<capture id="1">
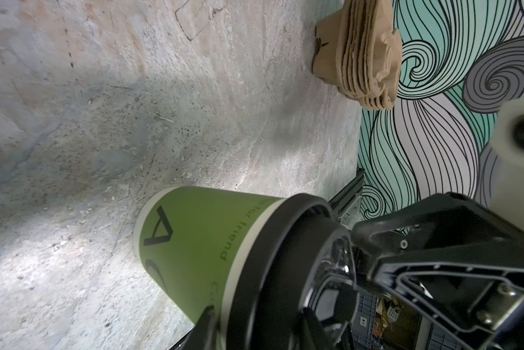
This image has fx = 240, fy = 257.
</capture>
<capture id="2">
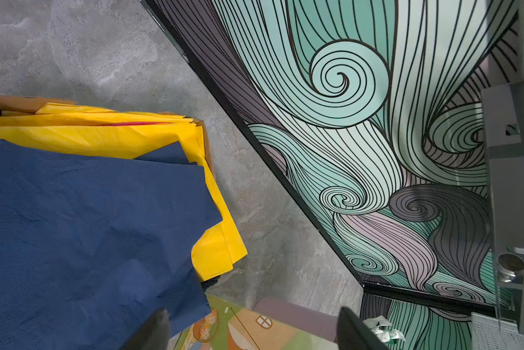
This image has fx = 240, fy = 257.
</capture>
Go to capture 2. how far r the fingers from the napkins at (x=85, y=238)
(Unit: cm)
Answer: 19.5 cm
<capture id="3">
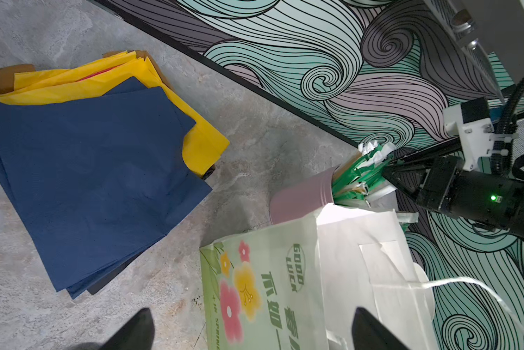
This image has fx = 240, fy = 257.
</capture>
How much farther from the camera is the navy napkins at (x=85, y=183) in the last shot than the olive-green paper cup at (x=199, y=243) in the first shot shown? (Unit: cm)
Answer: 15.2 cm
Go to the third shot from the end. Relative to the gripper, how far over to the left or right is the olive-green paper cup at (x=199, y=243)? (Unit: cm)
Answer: left by 2.5 cm
